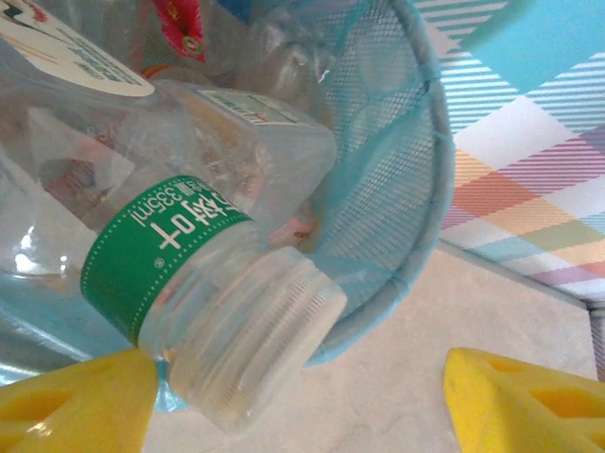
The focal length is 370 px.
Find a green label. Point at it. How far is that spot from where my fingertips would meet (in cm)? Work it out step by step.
Where the fingertips would meet: at (300, 368), depth ~ 9.3 cm
Green label: at (164, 226), depth ~ 9.1 cm
Ahead = object depth - fingertip depth = 9.1 - 9.3 = -0.2 cm
Right of the fingertips ~ -3.3 cm
Down from the fingertips ~ -3.6 cm
Straight-line distance = sqrt(ahead**2 + right**2 + down**2) = sqrt((-0.2)**2 + (-3.3)**2 + (-3.6)**2) = 4.9 cm
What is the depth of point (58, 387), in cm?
7.0
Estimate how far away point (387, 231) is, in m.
0.20
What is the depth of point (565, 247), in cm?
59.1
